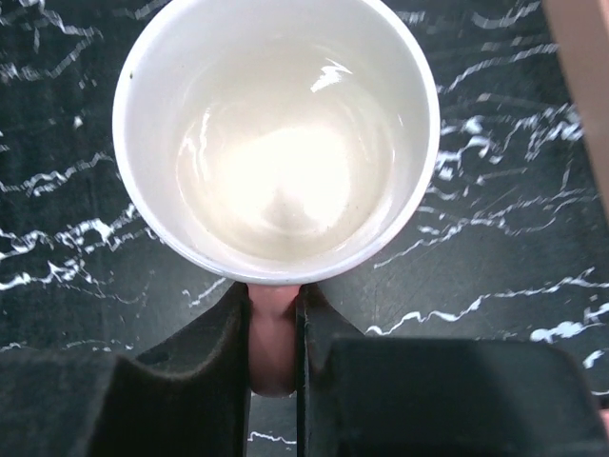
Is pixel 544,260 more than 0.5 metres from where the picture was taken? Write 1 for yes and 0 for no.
0
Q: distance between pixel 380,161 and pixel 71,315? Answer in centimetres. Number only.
21.6
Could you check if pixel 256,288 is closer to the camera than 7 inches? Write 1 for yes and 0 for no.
1
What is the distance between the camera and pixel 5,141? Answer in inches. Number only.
10.4
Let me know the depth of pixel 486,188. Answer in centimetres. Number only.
24.4
